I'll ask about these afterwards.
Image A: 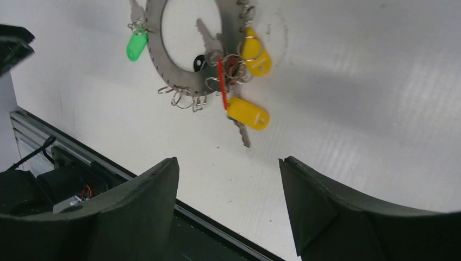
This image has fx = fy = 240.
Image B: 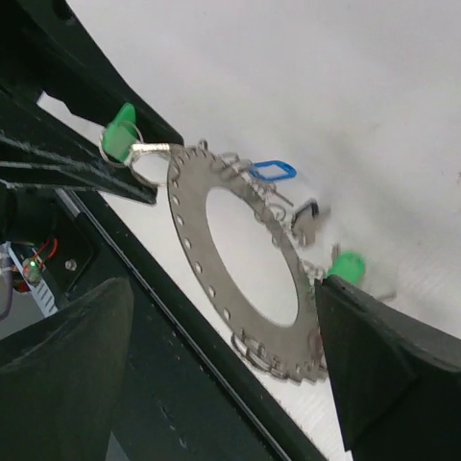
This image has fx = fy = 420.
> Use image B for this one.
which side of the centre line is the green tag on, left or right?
left
